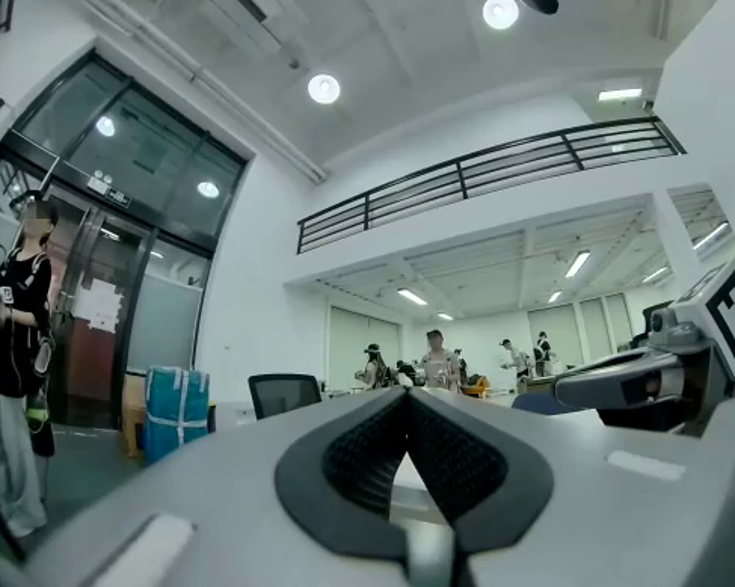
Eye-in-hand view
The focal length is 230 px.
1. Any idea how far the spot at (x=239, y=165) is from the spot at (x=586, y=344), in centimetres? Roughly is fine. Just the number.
911
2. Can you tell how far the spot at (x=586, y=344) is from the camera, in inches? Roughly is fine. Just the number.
177
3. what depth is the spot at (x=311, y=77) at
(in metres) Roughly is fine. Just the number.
2.93
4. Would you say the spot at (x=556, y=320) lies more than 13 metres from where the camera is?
Nope.
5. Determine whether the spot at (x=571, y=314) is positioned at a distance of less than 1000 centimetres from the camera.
Yep.
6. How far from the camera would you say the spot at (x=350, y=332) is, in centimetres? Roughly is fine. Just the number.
508
